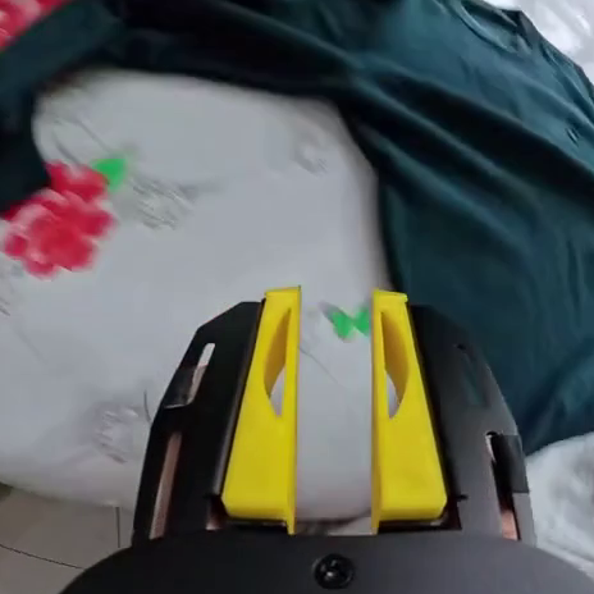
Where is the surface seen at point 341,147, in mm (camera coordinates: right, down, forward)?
(41, -146, 332)

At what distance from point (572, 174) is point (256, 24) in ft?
1.52

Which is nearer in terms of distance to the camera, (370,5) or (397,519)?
(397,519)

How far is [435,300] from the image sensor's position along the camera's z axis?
1.047ft

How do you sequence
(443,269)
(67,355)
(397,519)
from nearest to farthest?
(397,519) → (67,355) → (443,269)

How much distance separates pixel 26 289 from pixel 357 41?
0.40 meters

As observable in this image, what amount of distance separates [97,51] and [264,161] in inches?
7.56

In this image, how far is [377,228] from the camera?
32.5cm

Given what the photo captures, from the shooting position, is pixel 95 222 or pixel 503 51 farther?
pixel 503 51

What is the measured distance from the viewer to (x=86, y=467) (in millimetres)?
229

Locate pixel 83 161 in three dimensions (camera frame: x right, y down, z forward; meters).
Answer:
(-0.183, -0.111, 0.265)

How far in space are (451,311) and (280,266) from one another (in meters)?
0.17

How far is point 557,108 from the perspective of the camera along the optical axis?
44.7 cm

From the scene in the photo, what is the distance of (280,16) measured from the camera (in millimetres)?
311

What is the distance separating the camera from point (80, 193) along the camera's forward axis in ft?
0.85

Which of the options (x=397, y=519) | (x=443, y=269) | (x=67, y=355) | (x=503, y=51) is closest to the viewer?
(x=397, y=519)

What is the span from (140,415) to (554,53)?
87.6cm

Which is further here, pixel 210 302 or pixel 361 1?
pixel 361 1

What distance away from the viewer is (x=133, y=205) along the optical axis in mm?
271

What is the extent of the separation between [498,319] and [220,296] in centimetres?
27.3

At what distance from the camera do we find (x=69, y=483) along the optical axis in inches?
8.95

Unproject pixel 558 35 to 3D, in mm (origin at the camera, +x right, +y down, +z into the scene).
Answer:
(595, -625, 557)

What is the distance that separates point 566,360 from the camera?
34.8 centimetres
